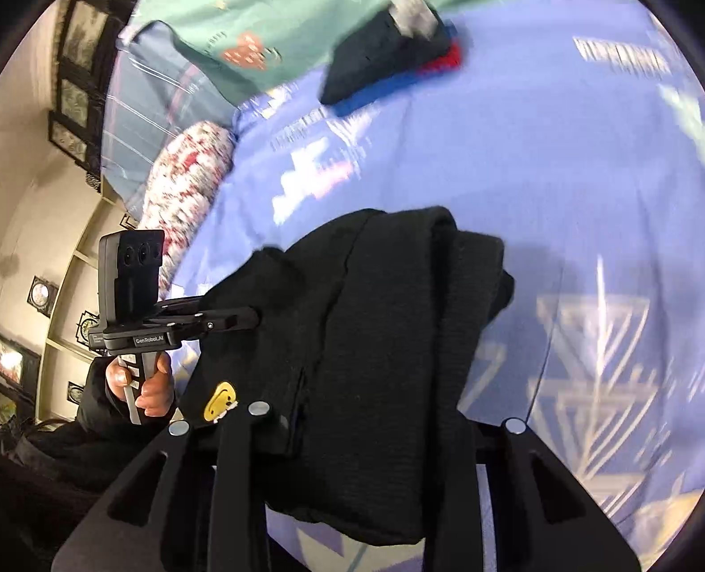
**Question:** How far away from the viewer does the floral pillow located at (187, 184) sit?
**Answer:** 0.657 metres

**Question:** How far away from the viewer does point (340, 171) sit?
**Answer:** 0.359 metres

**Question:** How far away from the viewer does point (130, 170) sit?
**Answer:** 1.077 metres

